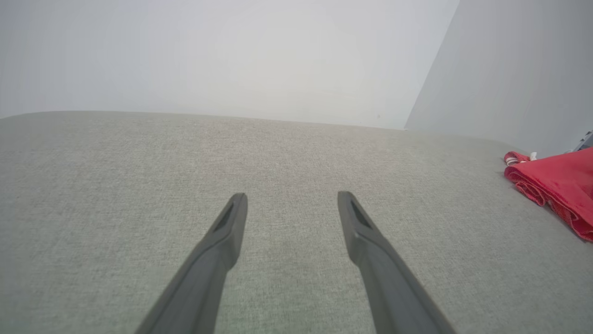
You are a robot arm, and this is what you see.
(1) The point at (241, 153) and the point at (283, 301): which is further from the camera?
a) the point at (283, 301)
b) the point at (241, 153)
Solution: b
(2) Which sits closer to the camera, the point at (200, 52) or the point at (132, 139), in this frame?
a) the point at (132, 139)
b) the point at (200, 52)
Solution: a
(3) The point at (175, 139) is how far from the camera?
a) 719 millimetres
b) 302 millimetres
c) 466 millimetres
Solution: b
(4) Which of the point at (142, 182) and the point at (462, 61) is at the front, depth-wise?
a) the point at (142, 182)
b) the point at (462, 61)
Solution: a
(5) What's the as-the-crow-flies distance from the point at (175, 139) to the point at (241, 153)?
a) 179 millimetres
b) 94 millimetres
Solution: b
